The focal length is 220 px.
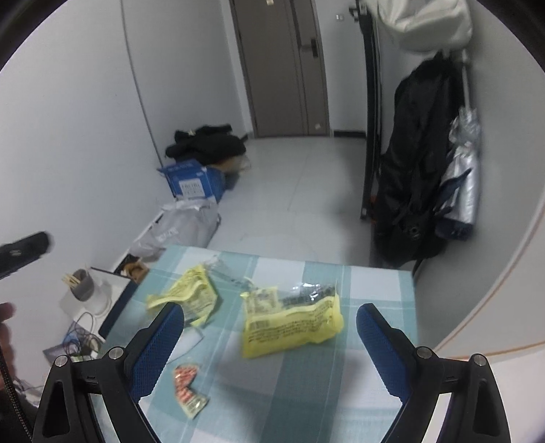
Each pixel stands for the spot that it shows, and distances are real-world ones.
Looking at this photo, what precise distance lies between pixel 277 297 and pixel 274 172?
1422mm

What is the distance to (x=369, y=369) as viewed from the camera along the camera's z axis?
196mm

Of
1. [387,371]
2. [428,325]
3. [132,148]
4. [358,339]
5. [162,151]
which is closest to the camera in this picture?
[387,371]

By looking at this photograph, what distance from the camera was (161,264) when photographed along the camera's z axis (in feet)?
1.26

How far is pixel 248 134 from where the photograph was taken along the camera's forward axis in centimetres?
243.8

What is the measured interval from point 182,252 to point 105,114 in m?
0.95

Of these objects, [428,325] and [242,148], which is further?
[242,148]

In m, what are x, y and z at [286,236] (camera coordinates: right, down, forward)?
(0.067, 0.069, 1.050)

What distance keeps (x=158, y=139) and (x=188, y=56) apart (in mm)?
772

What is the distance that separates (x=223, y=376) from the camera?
217 millimetres

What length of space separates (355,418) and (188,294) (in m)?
0.27

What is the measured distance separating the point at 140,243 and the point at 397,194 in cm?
103.2

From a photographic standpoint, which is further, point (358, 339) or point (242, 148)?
point (242, 148)

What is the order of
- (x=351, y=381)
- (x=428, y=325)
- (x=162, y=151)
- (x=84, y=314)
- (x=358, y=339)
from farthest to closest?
(x=162, y=151) > (x=84, y=314) > (x=428, y=325) > (x=358, y=339) > (x=351, y=381)

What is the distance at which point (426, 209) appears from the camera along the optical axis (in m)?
0.35

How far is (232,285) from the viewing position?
32.7cm

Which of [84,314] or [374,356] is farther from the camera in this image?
[84,314]

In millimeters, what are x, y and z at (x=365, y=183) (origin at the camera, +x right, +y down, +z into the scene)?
(415, -175, 940)

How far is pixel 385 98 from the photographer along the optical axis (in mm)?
868

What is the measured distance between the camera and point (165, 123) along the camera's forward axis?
1213 millimetres

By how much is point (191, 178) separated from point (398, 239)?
1166 millimetres

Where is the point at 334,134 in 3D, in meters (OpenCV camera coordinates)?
(0.654, -0.936, 2.205)

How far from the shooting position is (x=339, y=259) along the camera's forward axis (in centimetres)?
89.3
